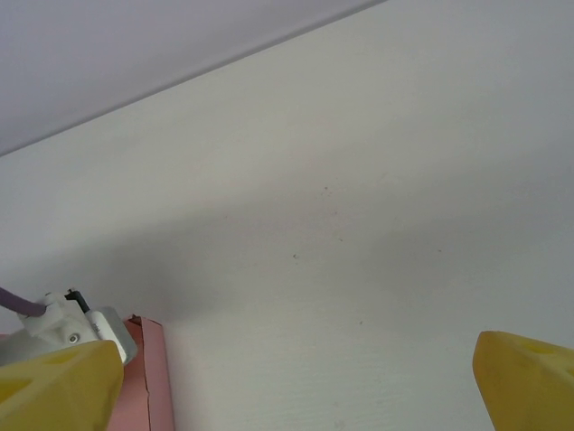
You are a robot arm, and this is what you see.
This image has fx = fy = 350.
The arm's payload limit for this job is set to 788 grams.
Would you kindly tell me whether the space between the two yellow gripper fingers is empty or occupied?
The space between the yellow fingers is empty.
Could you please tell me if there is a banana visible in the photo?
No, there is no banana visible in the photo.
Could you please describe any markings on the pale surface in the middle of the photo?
It has a few small dark specks scattered on it.
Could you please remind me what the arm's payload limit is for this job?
The arm's payload limit is 788 grams.
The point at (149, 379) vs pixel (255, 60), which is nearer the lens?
point at (149, 379)
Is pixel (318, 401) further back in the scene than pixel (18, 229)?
no
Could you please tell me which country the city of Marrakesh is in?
Morocco
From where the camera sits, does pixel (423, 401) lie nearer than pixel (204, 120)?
yes
